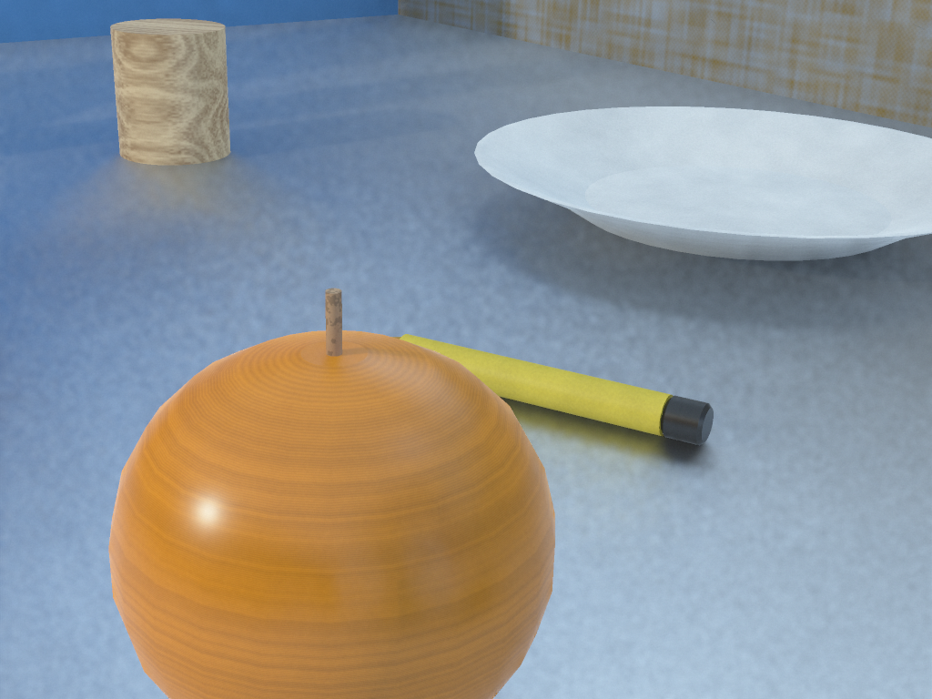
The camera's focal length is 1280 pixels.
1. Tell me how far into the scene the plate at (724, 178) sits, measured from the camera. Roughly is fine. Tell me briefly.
Looks like 55 centimeters.
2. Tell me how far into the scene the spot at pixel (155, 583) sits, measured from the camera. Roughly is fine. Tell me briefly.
Looks like 18 centimeters.
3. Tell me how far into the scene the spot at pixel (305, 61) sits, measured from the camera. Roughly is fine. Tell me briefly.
Looks like 83 centimeters.
